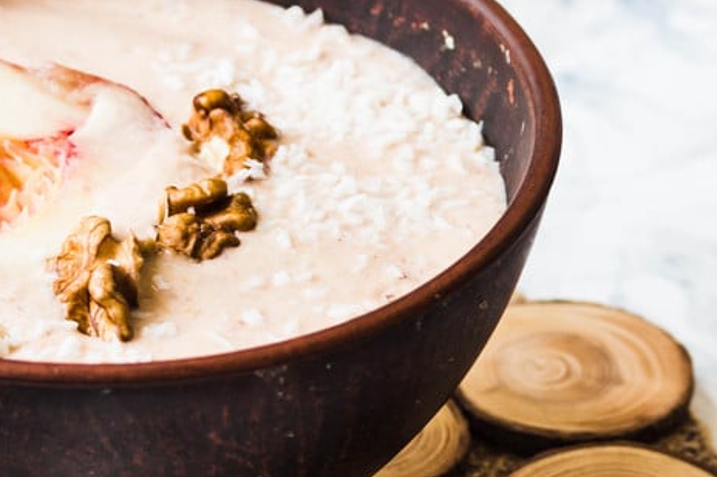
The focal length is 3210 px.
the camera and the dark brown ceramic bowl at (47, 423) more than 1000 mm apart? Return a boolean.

False

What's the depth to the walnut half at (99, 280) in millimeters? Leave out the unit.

495

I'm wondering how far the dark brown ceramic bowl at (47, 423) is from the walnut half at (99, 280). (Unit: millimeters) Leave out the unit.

31

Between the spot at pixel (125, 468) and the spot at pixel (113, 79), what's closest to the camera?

spot at pixel (125, 468)

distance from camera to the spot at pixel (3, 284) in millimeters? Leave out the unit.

507

